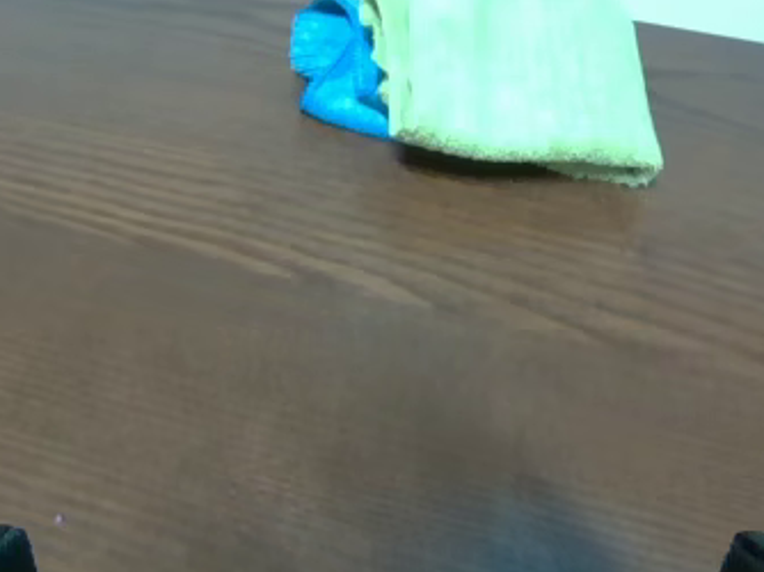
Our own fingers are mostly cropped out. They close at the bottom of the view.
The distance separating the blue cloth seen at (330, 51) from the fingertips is 386mm.
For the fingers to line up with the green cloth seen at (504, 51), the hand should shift 70mm right.
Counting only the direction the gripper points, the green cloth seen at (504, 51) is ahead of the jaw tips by 336mm.
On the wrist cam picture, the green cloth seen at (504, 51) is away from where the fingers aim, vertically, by 20mm up.
